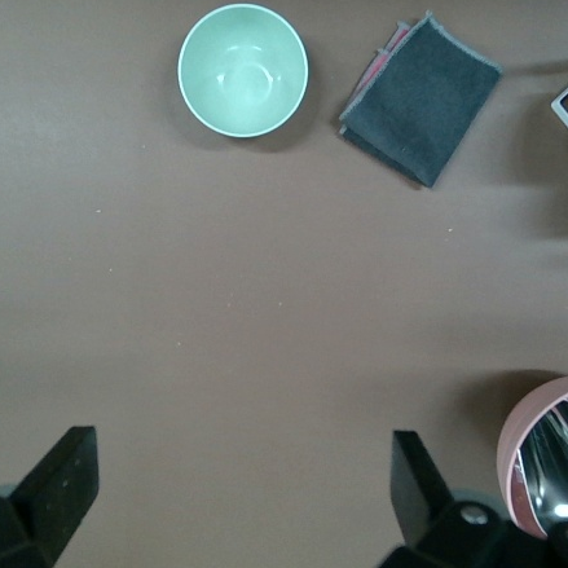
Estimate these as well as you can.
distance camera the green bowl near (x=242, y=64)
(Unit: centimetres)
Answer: Roughly 50.1 cm from the viewpoint.
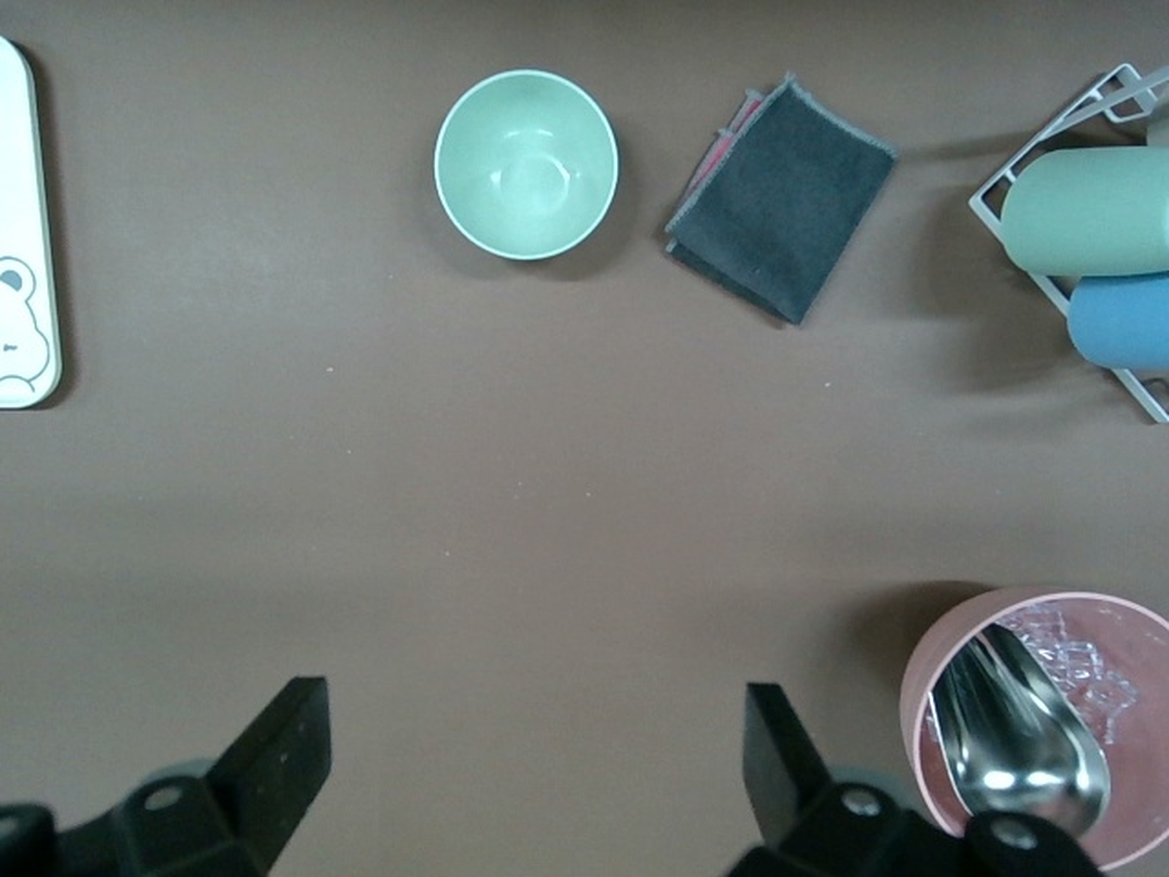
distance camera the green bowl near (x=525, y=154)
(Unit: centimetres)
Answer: Roughly 49.9 cm from the viewpoint.
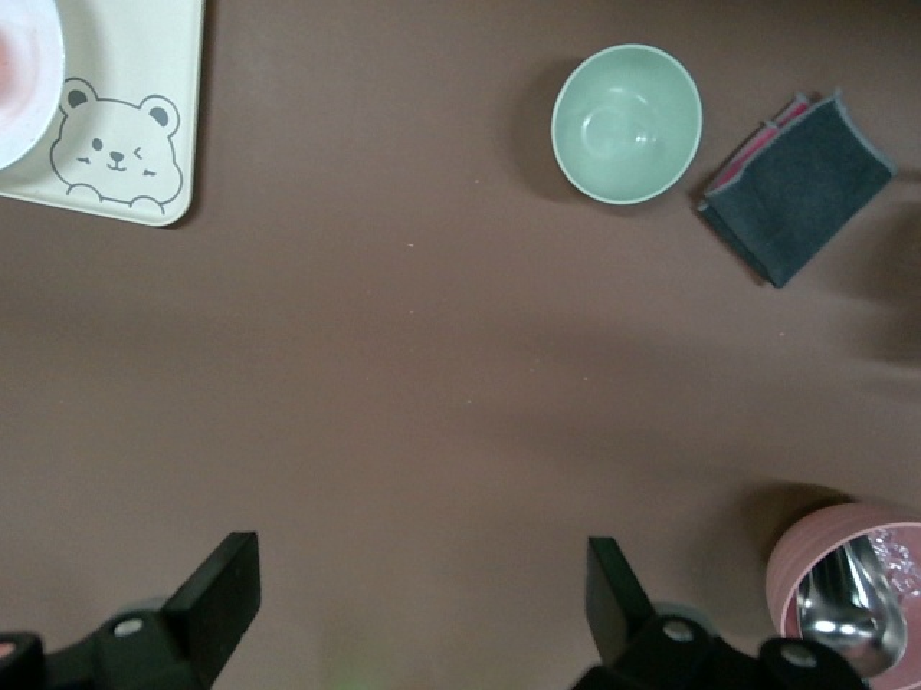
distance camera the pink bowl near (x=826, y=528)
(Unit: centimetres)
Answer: Roughly 52.7 cm from the viewpoint.
